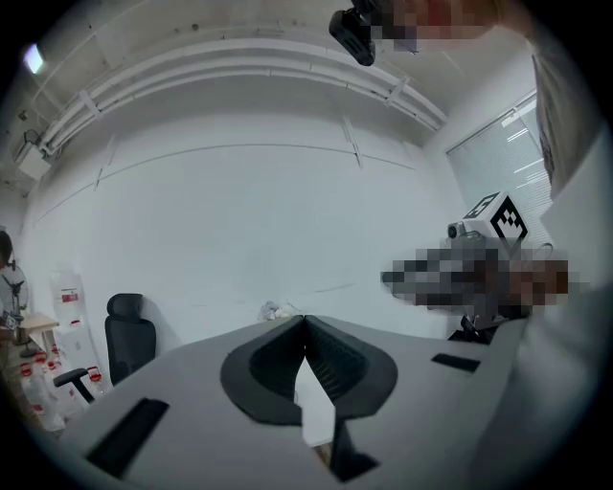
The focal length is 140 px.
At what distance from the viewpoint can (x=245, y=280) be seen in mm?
749

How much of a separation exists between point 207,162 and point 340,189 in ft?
3.085

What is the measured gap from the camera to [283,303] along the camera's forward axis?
0.775 m

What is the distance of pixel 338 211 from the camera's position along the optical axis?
0.936 meters

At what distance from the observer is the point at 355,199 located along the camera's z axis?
0.985 metres

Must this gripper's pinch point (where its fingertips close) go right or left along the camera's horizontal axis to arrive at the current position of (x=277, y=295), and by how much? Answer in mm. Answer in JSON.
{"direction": "left", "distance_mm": 165}

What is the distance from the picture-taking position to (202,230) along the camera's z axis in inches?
28.70

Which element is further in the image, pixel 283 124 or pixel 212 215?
pixel 283 124

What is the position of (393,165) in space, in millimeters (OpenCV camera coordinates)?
(846, -775, 1162)

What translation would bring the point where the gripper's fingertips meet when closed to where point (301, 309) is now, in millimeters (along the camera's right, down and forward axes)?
(-32, 318, 678)

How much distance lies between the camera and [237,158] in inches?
32.77

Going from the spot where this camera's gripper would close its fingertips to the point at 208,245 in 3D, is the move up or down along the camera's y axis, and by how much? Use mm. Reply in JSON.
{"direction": "up", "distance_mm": 52}

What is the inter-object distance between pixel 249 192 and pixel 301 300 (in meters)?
0.713

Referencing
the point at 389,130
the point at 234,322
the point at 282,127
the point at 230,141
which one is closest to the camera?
the point at 234,322

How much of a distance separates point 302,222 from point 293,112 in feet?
3.438

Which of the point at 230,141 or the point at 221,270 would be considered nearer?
the point at 221,270

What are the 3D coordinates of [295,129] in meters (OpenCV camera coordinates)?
(-0.079, -0.927, 0.972)

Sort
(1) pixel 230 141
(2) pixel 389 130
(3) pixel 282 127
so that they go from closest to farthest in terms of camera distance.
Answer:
(1) pixel 230 141, (3) pixel 282 127, (2) pixel 389 130

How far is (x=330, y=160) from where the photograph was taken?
0.992 m

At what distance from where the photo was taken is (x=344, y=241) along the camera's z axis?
2.998ft

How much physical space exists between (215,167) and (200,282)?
733mm

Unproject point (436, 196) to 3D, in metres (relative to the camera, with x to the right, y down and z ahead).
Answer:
(1.515, -0.564, 1.286)

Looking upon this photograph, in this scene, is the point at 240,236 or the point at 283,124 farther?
the point at 283,124

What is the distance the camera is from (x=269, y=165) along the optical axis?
0.876m

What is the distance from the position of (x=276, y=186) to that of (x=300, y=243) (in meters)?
0.397

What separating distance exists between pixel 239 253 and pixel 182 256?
35.1 cm

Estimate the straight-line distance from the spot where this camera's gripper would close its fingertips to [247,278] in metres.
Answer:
0.733
